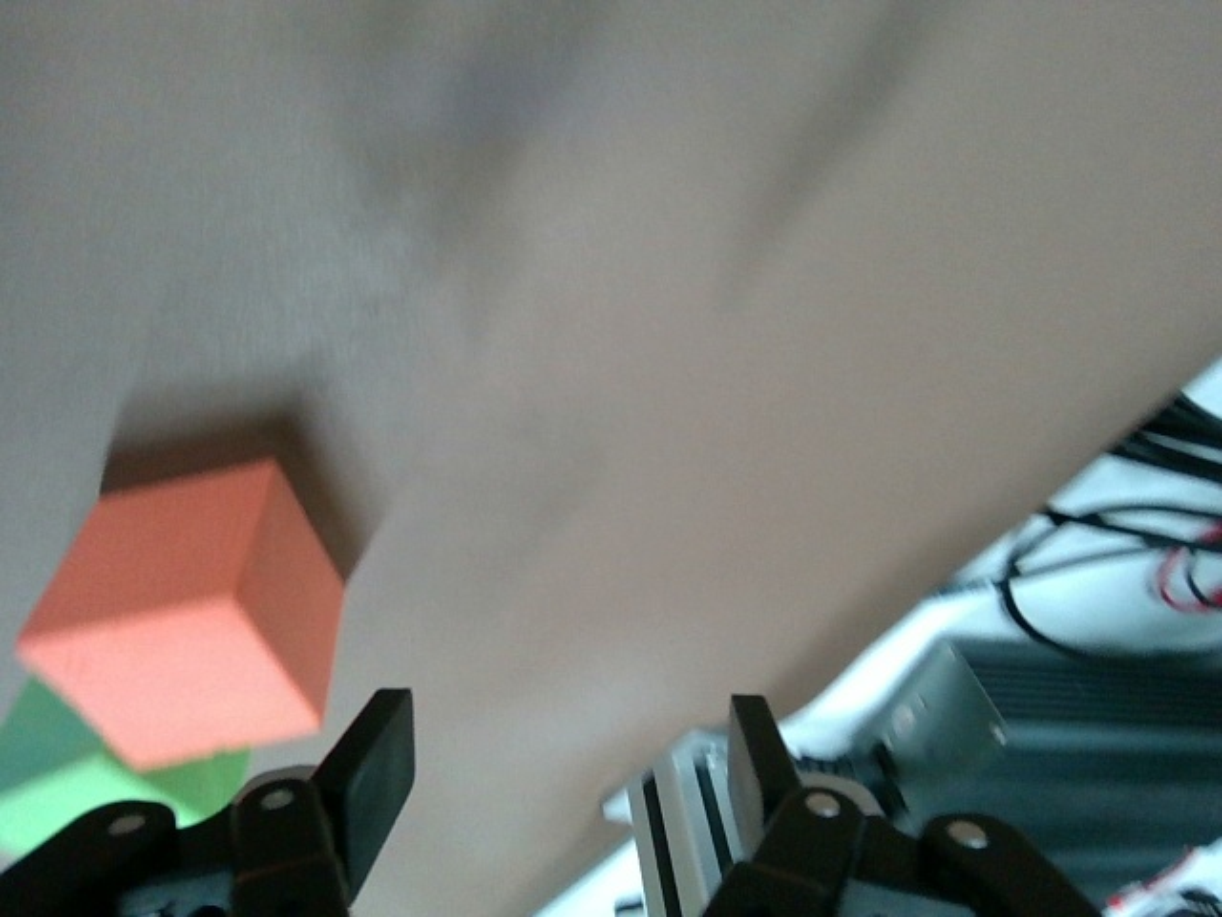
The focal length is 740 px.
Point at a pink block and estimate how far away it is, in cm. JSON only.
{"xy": [184, 625], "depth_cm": 19.1}
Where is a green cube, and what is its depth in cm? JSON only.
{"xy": [62, 772], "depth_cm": 22.8}
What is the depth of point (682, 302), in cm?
22.5
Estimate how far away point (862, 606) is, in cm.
32.8
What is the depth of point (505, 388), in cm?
23.4
